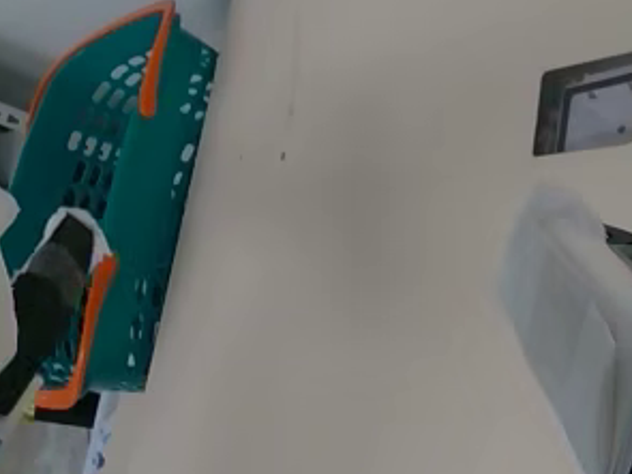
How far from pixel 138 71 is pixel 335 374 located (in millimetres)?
521

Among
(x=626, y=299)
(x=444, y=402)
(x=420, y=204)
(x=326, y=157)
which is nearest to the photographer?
(x=626, y=299)

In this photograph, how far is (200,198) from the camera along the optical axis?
729mm

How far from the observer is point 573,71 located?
1.511 feet

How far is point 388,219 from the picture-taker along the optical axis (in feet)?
1.776

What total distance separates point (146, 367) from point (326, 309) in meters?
0.246

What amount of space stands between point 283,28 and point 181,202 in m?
0.177

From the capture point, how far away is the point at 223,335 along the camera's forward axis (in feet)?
2.124

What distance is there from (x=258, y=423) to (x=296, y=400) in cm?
4.2

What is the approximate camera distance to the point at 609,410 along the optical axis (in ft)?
0.292

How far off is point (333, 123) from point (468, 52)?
4.82 inches

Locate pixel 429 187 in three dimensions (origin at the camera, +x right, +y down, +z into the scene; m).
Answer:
(0.070, -0.030, 0.520)

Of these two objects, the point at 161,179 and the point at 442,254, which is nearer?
the point at 442,254

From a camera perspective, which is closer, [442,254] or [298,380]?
[442,254]

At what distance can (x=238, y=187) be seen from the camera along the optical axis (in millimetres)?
686

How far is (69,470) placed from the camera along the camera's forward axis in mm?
2242

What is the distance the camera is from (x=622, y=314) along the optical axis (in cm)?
8.8

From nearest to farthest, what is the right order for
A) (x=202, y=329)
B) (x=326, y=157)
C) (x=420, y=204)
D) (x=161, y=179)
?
(x=420, y=204) → (x=326, y=157) → (x=202, y=329) → (x=161, y=179)

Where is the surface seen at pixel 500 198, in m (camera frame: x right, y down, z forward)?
(0.104, -0.022, 0.476)

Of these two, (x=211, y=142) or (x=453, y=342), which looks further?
(x=211, y=142)

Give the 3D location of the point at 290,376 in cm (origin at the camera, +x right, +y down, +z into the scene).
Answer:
(-1.8, 9.5, 57.4)

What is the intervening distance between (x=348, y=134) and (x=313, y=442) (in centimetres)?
21.3

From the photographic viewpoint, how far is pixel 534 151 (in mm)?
467
